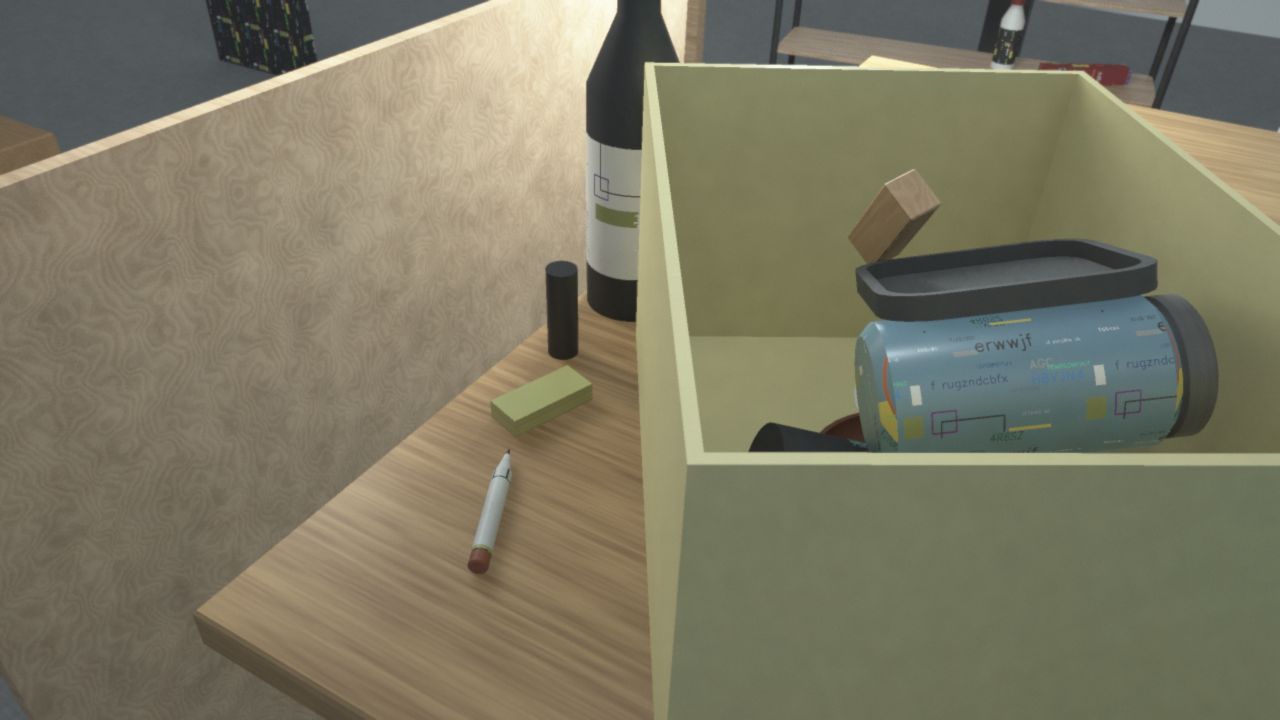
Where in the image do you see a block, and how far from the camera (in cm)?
[894,217], 50.9 cm

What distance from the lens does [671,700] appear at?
0.372 m

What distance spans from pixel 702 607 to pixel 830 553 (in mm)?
51

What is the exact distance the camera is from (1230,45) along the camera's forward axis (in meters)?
3.945

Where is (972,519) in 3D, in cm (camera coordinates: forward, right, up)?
(31.7, 11.3, -5.4)

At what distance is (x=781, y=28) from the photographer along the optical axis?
3.955 m

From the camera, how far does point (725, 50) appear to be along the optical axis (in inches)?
145.09

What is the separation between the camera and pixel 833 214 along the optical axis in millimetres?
687

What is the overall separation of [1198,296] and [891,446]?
0.220 metres

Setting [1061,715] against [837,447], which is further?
[837,447]

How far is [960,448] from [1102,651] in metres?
0.099

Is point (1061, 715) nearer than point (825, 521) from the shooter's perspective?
No

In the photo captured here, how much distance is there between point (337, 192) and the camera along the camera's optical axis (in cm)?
94.3

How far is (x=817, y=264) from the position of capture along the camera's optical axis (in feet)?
2.335

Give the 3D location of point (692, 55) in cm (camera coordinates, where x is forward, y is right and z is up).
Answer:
(222.2, 12.5, 72.7)

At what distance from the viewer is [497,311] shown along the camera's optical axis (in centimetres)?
127.4

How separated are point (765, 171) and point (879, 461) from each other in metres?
0.400

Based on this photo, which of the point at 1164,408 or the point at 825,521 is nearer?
the point at 825,521
